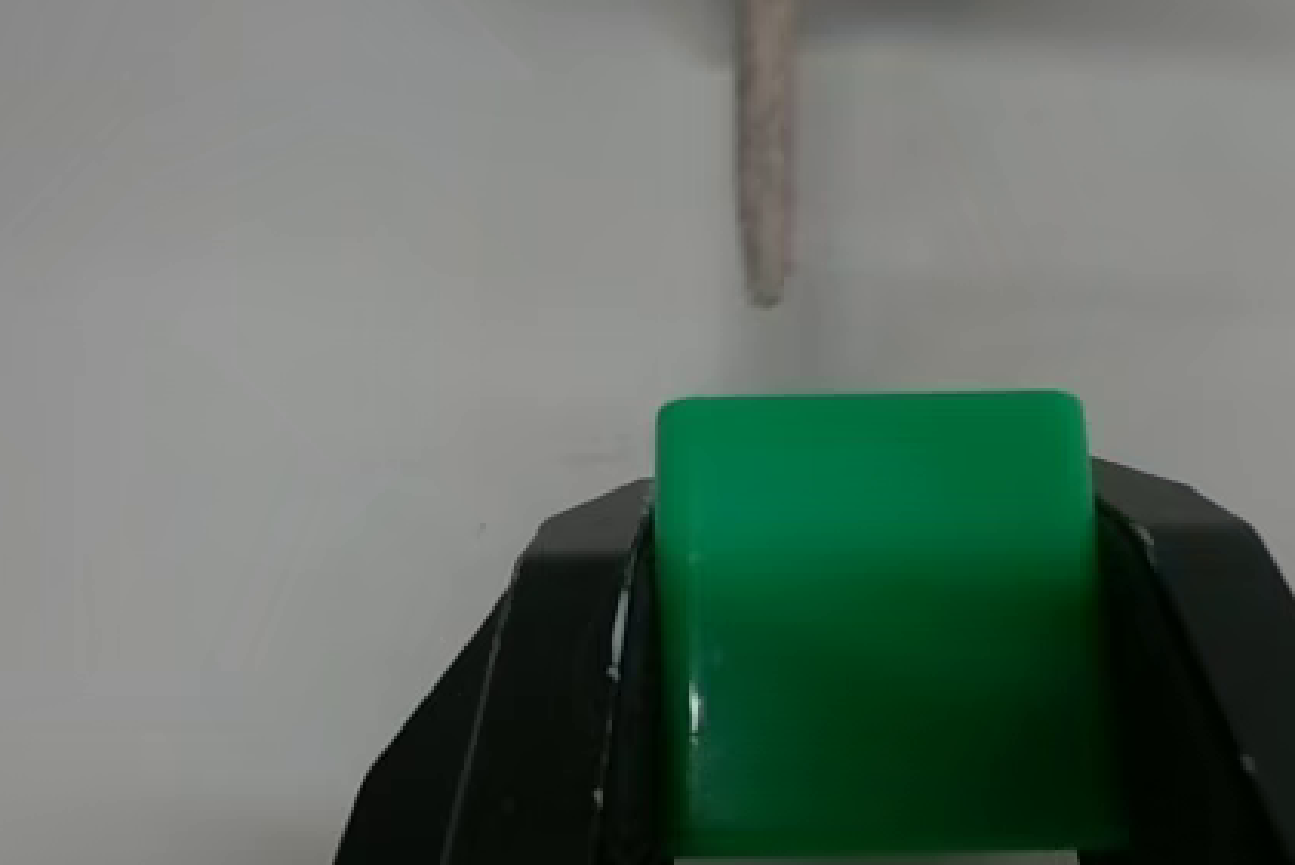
[request] What's the camera depth reading for the green block?
Options: 77 mm | 44 mm
[reply] 77 mm
[request] open gripper how much for the green block?
[reply] 27 mm.
